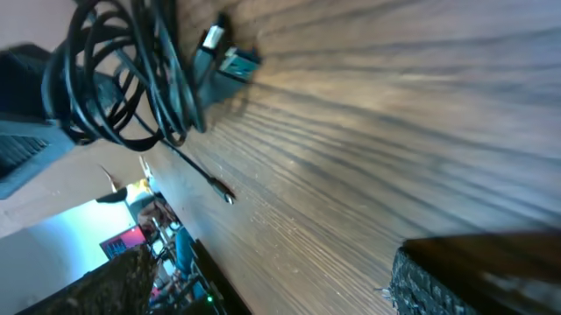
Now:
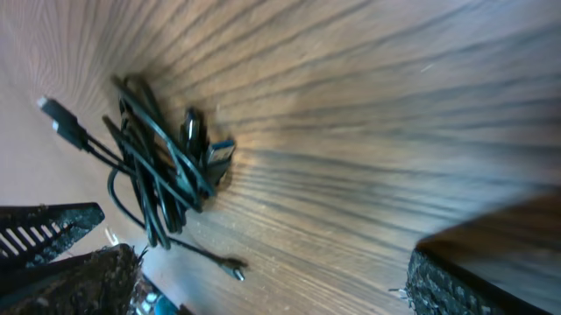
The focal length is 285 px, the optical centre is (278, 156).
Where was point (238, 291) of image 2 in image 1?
[250, 242]
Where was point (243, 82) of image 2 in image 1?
[294, 1]
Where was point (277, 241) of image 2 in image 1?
[299, 202]
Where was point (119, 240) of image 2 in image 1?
[150, 169]
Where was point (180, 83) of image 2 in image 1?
[220, 1]
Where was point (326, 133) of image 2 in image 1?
[392, 81]
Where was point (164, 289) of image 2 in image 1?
[184, 221]
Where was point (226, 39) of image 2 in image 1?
out of view
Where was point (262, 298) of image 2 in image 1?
[272, 255]
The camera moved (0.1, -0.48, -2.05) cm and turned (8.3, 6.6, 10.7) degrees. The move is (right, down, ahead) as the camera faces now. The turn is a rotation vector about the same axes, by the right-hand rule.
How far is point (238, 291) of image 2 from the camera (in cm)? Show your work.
In image 1: (250, 242)
Lens distortion: small
Without the rotation = (250, 242) rotated by (-8.3, -6.6, -10.7) degrees = (236, 298)
Shift in y = 298 - 291 = 7 px, too small to triangulate
Estimated depth ≈ 25.1 cm
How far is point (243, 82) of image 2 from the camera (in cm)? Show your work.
In image 1: (294, 1)
Lens distortion: small
Without the rotation = (294, 1) rotated by (-8.3, -6.6, -10.7) degrees = (238, 53)
Shift in y = 53 - 82 = -29 px
Pixels from centre = 53 - 156 = -103 px
Depth = (focal length × move down - pixels from centre × move ahead) / shift = (285 × (-0.48) - (-103) × (-2.05)) / (-29) = (-136.8 - 211.15) / (-29) = -347.95 / (-29) = 12.0 cm
